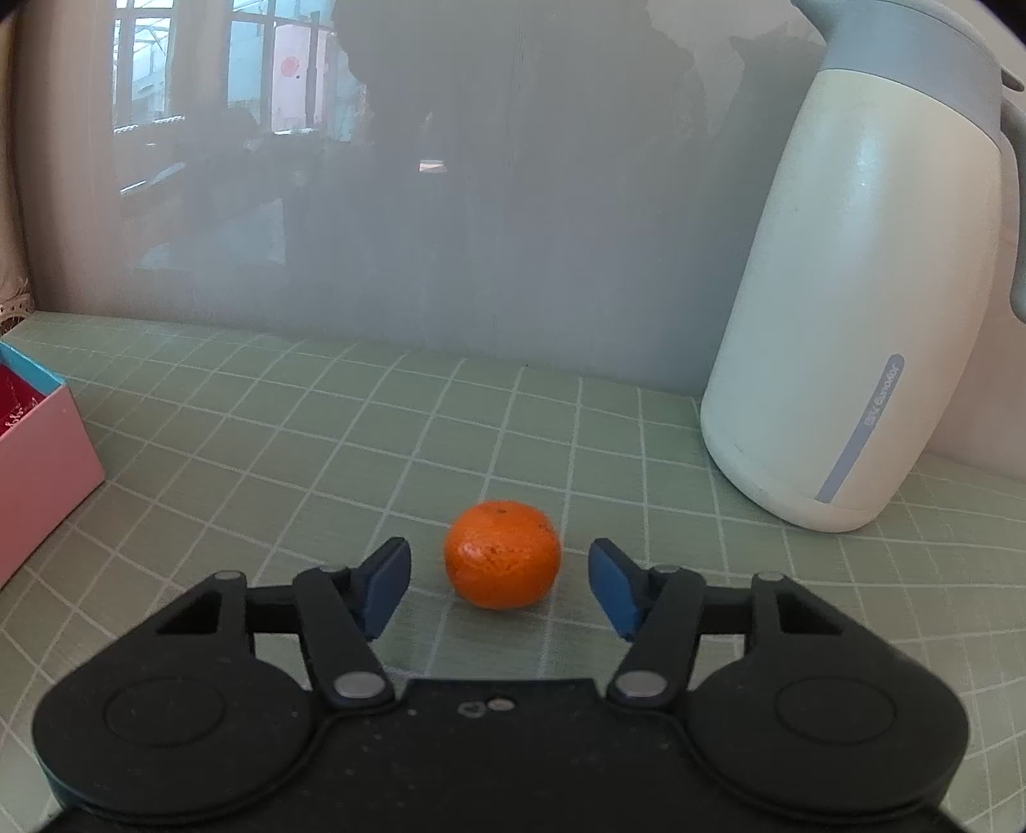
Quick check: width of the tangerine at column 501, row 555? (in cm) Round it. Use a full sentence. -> The tangerine at column 501, row 555 measures 4 cm across.
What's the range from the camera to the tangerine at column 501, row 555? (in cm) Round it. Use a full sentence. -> In camera coordinates, the tangerine at column 501, row 555 has a depth of 15 cm.
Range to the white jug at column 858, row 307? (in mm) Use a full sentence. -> The camera is separated from the white jug at column 858, row 307 by 150 mm.
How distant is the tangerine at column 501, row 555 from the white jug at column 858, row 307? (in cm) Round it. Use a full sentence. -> The Euclidean distance from the white jug at column 858, row 307 to the tangerine at column 501, row 555 measures 17 cm.
